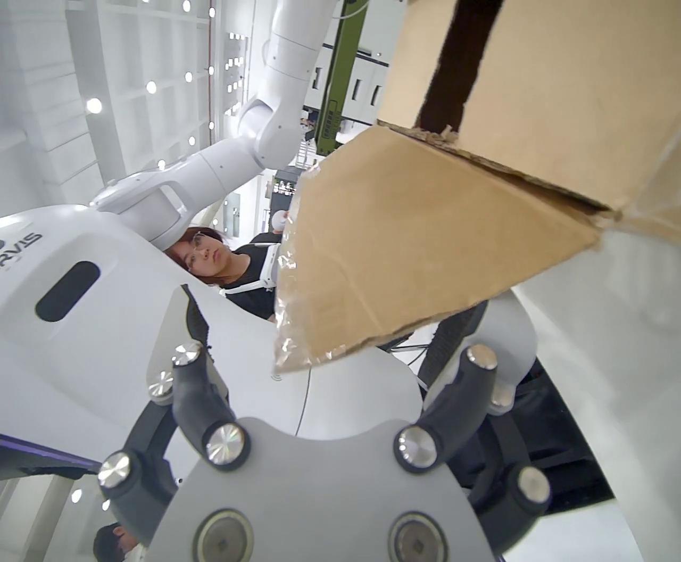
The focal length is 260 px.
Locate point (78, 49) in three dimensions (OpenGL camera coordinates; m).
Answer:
(-3.687, 3.269, -3.281)

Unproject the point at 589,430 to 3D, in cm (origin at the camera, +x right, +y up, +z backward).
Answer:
(21.0, -12.9, -17.7)

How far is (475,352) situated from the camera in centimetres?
7.0

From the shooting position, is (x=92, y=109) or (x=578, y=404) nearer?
(x=578, y=404)

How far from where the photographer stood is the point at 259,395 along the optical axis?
0.907 ft

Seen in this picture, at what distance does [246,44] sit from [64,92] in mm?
3799

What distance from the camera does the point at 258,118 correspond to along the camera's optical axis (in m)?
0.45

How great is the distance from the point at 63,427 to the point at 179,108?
22.608 feet

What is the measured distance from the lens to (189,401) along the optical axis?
0.220 feet

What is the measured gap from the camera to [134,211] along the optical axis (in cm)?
39.8

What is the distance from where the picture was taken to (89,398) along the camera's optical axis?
201mm

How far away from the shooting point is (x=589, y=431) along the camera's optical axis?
0.579ft

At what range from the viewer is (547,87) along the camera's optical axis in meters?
0.08

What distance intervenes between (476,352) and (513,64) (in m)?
0.11

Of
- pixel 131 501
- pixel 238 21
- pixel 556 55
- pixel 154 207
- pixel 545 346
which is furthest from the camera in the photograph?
pixel 238 21

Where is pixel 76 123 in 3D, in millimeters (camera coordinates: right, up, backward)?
(-3816, 2223, -3551)

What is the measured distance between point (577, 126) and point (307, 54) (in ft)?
1.48

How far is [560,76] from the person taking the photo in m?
0.07

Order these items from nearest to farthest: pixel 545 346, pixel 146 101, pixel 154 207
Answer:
pixel 545 346
pixel 154 207
pixel 146 101

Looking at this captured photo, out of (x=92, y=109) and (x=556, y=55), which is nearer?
(x=556, y=55)

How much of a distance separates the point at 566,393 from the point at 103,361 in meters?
0.41

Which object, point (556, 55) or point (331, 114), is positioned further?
point (331, 114)

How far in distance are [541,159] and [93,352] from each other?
1.086 feet
